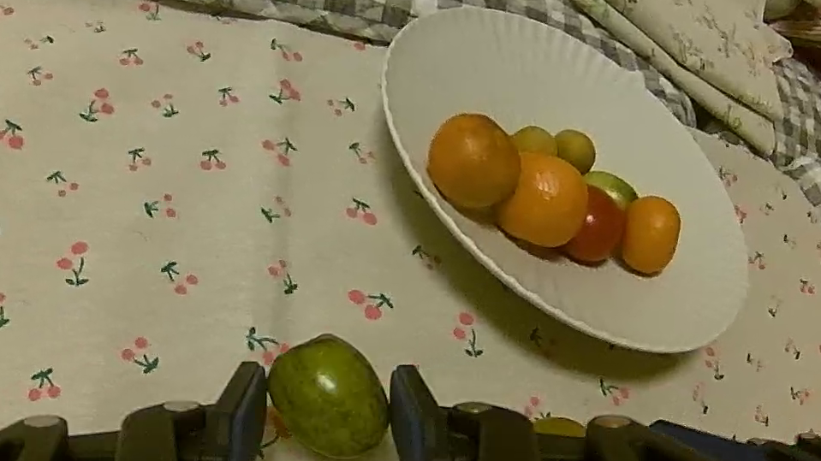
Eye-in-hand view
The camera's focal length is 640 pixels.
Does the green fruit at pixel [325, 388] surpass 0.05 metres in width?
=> nope
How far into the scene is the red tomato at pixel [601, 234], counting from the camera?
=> I'd estimate 27 centimetres.
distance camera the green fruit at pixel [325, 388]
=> About 15 centimetres from the camera.
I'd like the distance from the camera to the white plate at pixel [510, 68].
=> Roughly 34 centimetres.
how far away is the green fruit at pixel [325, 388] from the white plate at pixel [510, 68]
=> Somewhere around 25 centimetres.
